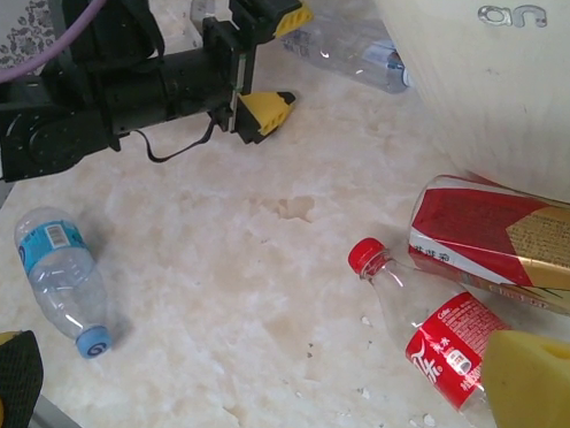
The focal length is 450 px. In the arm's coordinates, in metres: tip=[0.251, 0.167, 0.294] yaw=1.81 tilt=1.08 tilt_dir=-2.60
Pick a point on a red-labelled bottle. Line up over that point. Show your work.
Red-labelled bottle: at (440, 327)
Where the gripper would land: (461, 424)
Error right in the picture: about 0.008 m (as if seen from straight overhead; perspective puts the point's pixel left of the landing spot)
Error up in the picture: about 0.050 m
Picture right, in the arm's axes = (cos(yaw), sin(yaw)) = (cos(1.81), sin(1.81)) = (-0.237, 0.972)
Picture up, in the arm's axes = (-sin(yaw), cos(yaw)) = (-0.972, -0.237)
Move = error right * picture right + error up * picture up = 0.008 * (-0.237, 0.972) + 0.050 * (-0.972, -0.237) = (-0.050, -0.004) m
Target = tip + move = (0.251, 0.167) + (-0.050, -0.004) = (0.201, 0.163) m
Length of the move = sqrt((-0.050)^2 + (-0.004)^2) = 0.050 m
Already lined up (within 0.02 m)? 0.050 >= 0.02, so no
